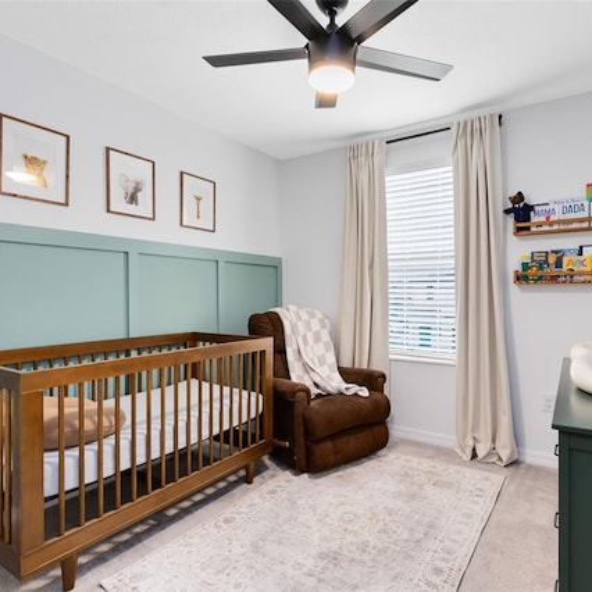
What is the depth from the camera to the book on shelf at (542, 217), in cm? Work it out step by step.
Opposite edges: (542, 202), (542, 229)
Real size across the line of sight ≈ 18.0 cm
Size in the image = 229 − 202 = 27 px
Focal length ≈ 410 px
Distance = focal length × real size ÷ size in the image = 410 × 18.0 ÷ 27 = 273.3 cm
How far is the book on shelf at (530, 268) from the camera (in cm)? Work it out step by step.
Opposite edges: (532, 252), (532, 281)
Real size across the line of sight ≈ 20.4 cm
Size in the image = 281 − 252 = 29 px
Distance = focal length × real size ÷ size in the image = 410 × 20.4 ÷ 29 = 288.4 cm
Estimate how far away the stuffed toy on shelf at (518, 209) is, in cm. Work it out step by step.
Opposite edges: (518, 191), (518, 223)
Real size across the line of sight ≈ 21.7 cm
Size in the image = 223 − 191 = 32 px
Distance = focal length × real size ÷ size in the image = 410 × 21.7 ÷ 32 = 278.0 cm
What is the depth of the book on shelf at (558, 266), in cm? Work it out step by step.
Opposite edges: (557, 248), (557, 280)
Real size across the line of sight ≈ 21.5 cm
Size in the image = 280 − 248 = 32 px
Distance = focal length × real size ÷ size in the image = 410 × 21.5 ÷ 32 = 275.5 cm
